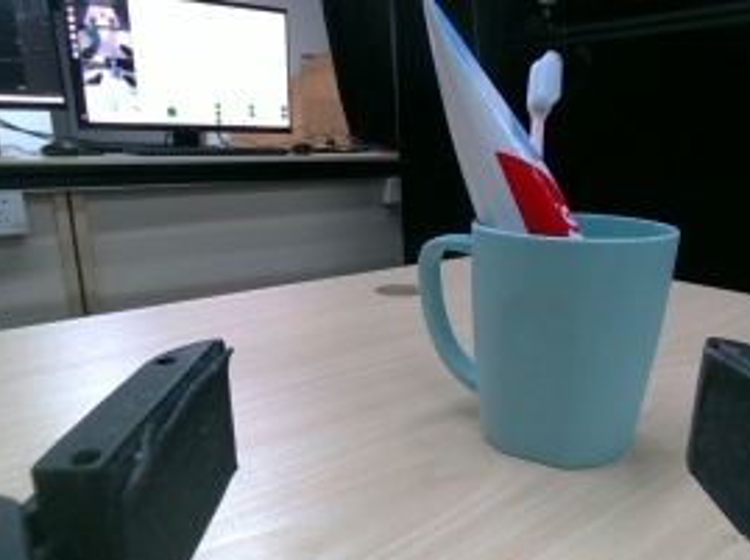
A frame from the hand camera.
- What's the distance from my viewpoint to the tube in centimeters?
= 26.1
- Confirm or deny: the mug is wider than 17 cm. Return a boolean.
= false
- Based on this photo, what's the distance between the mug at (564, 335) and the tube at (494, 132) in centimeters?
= 9.3
